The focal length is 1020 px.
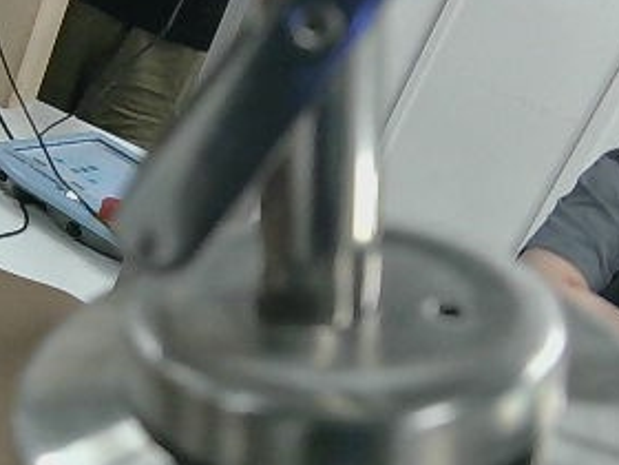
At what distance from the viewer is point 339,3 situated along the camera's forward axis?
123 mm

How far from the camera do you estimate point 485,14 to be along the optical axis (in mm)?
2373

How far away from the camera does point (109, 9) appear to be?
153.9 cm

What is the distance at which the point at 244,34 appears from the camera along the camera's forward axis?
0.420ft

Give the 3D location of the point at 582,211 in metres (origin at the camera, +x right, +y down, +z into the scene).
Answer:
(0.339, -0.026, 1.319)

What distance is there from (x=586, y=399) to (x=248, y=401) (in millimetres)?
49

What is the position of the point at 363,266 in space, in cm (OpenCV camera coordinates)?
(0.7, 0.5, 13.7)

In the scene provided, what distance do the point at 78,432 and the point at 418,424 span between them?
0.153 feet

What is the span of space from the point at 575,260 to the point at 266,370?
1.19 metres

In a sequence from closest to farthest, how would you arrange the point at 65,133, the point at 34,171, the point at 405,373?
the point at 405,373 → the point at 34,171 → the point at 65,133

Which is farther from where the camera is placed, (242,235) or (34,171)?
(34,171)

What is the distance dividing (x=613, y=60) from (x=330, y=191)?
92.90 inches

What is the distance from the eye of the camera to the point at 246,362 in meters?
0.13

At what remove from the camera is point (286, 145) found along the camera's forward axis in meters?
0.13

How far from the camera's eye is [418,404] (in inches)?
4.84

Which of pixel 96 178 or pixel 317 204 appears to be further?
pixel 96 178

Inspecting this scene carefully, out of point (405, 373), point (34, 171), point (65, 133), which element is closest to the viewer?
point (405, 373)

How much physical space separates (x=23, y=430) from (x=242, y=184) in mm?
46

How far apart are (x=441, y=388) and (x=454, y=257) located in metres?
0.03

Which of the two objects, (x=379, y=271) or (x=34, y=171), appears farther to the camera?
(x=34, y=171)

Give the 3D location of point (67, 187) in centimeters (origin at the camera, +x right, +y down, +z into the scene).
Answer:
(-24.5, -4.6, 101.7)

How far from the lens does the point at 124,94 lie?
5.208 feet

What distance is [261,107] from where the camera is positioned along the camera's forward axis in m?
0.13
